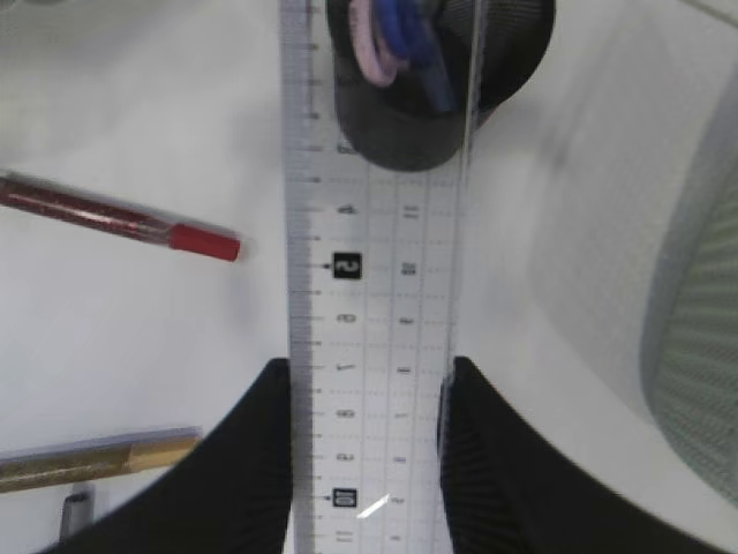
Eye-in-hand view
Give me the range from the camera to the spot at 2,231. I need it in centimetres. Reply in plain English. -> From the lens, the spot at 2,231 is about 29.5 centimetres away.
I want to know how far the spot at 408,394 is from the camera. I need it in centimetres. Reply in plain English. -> The distance between the lens and the spot at 408,394 is 10.7 centimetres.
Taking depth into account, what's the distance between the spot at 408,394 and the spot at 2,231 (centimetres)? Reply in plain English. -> Going straight from the spot at 408,394 to the spot at 2,231 covers 27.5 centimetres.
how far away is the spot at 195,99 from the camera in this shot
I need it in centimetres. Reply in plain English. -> The z-distance from the camera to the spot at 195,99 is 30.1 centimetres.
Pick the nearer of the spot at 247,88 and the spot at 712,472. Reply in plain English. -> In this photo, of the spot at 247,88 and the spot at 712,472, the one closer to the camera is the spot at 712,472.
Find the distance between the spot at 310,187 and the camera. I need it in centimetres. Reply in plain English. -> Looking through the camera, the spot at 310,187 is about 9.3 centimetres away.
